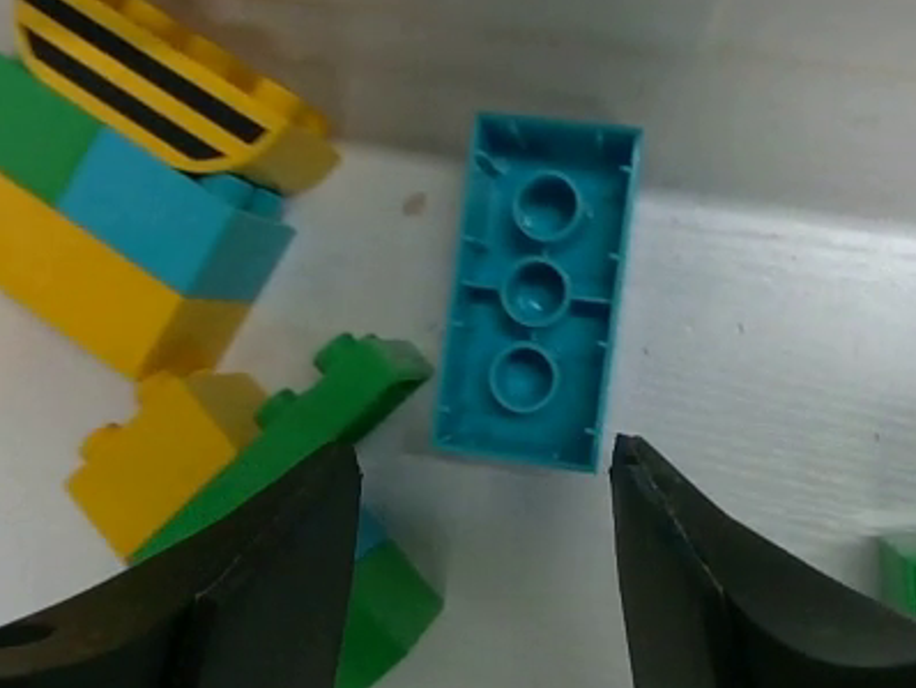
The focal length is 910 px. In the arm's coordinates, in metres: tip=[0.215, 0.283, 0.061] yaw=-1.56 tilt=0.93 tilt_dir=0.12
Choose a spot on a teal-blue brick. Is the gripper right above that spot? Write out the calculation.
Teal-blue brick: pixel (212, 238)
Spot straight below the gripper: (505, 450)
Error right in the picture: about -0.053 m
Error up in the picture: about 0.041 m
Picture right, in the arm's axes = (cos(yaw), sin(yaw)) = (cos(-1.56), sin(-1.56)) = (0.011, -1.000)
Picture up, in the arm's axes = (-sin(yaw), cos(yaw)) = (1.000, 0.011)
Move = error right * picture right + error up * picture up = -0.053 * (0.011, -1.000) + 0.041 * (1.000, 0.011) = (0.040, 0.053) m
Target = tip + move = (0.215, 0.283) + (0.040, 0.053) = (0.255, 0.336) m
Length of the move = sqrt(0.040^2 + 0.053^2) = 0.066 m
Lined up (within 0.02 m)? 0.066 >= 0.02, so no
